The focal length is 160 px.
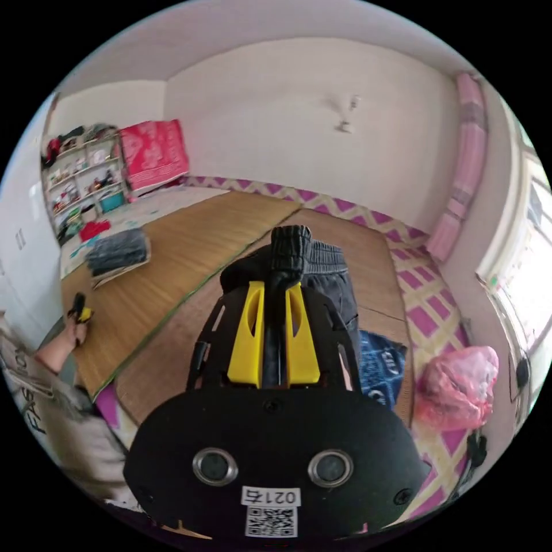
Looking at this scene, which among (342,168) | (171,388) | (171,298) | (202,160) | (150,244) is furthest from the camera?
(202,160)

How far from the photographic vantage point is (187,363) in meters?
0.461

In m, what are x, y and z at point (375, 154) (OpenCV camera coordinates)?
(1.030, -1.328, 1.219)

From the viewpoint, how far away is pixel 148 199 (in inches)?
71.02

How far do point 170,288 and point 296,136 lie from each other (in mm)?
1978

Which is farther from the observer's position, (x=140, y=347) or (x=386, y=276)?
(x=386, y=276)

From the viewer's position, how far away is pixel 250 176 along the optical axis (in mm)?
1949

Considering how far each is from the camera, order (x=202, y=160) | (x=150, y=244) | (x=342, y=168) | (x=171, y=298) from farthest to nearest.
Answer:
(x=202, y=160), (x=342, y=168), (x=150, y=244), (x=171, y=298)

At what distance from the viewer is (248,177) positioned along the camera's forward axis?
1.963 m

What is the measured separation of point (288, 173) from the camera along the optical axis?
1744 mm

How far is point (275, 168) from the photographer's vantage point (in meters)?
1.764

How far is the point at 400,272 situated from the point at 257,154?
6.845 ft

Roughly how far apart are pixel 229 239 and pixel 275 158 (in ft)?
4.618

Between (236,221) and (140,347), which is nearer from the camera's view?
(140,347)

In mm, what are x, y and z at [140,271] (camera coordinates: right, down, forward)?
(-795, -54, 740)

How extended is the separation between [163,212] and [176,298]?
1.339 metres

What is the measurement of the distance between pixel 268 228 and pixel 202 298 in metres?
0.788

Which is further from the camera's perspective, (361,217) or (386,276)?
(361,217)

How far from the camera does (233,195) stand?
1896 millimetres

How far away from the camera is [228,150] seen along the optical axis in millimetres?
1805

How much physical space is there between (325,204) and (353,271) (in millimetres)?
1177

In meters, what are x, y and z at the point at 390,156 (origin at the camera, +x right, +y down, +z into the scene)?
(1.181, -1.296, 1.156)

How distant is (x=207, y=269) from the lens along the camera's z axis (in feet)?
2.672
